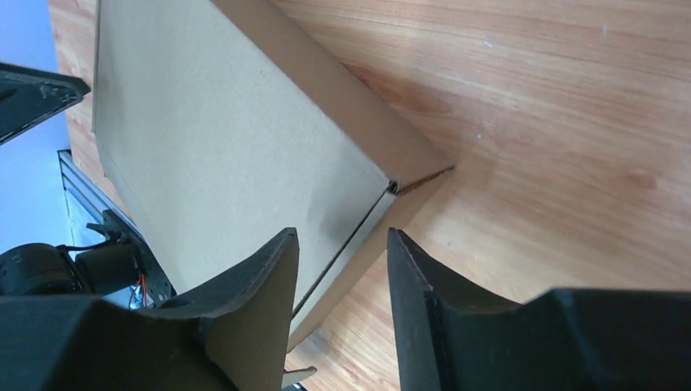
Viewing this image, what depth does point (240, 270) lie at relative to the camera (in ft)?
0.313

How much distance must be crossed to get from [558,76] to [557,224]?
0.063m

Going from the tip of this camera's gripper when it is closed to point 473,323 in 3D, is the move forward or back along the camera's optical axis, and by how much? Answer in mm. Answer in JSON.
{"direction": "back", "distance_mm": 101}

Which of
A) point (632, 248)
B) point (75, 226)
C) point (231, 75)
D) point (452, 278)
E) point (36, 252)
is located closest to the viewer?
point (452, 278)

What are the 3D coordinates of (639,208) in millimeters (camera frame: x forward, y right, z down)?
(135, 116, 6)

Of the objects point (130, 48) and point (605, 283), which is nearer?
point (605, 283)

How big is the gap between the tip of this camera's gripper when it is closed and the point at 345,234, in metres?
0.007

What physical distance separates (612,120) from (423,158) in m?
0.073

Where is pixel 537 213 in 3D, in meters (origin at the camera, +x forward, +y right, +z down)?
(0.158, 0.089, 0.009)

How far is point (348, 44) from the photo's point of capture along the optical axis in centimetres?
19.9

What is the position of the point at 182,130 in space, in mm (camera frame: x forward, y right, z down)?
(215, -99, -39)

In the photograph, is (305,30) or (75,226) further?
(75,226)

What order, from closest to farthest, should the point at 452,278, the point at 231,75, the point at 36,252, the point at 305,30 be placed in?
the point at 452,278
the point at 231,75
the point at 305,30
the point at 36,252

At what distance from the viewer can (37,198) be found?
63.0cm

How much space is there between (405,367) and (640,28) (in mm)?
142

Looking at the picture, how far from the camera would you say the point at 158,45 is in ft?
0.696

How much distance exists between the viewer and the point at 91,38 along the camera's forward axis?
42.4 centimetres

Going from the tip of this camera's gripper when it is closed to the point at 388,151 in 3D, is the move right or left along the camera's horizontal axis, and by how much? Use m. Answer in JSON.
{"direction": "right", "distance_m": 0.025}

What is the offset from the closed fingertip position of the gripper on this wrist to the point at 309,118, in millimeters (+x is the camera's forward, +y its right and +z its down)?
(0, -8, -50)

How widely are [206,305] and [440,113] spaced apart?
145 millimetres

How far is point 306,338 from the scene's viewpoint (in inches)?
11.44

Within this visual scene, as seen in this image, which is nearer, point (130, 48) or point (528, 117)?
point (528, 117)

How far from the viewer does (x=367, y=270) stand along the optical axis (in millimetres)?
228

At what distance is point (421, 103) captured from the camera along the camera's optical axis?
0.591ft

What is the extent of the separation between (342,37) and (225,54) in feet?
0.221

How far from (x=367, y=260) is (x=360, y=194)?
69 millimetres

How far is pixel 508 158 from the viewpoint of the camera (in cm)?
16.0
